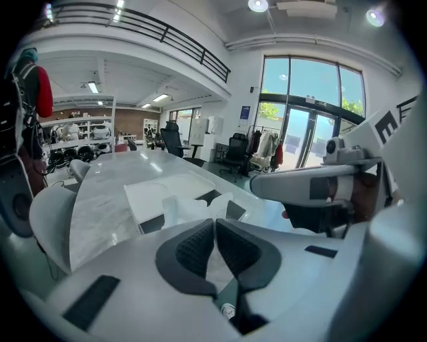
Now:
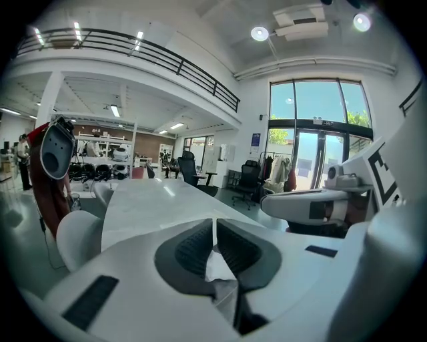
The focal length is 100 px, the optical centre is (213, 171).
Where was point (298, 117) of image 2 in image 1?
[291, 93]
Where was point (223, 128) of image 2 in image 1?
[211, 99]
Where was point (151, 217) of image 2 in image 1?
[126, 183]
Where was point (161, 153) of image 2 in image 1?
[145, 129]
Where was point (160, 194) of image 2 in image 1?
[139, 163]
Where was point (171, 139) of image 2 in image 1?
[155, 113]
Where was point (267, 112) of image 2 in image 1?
[258, 85]
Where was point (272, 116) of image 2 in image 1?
[264, 90]
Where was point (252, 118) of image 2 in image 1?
[242, 90]
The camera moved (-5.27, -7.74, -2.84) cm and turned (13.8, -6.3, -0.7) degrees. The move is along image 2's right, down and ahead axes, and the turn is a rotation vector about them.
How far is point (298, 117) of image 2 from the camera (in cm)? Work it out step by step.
Same point in image 1: (291, 93)
Lens distortion: too large to triangulate
Depth by eye: about 242.5 cm
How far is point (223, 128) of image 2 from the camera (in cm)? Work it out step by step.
Same point in image 1: (211, 99)
Lens distortion: too large to triangulate
Depth by eye: about 419.8 cm
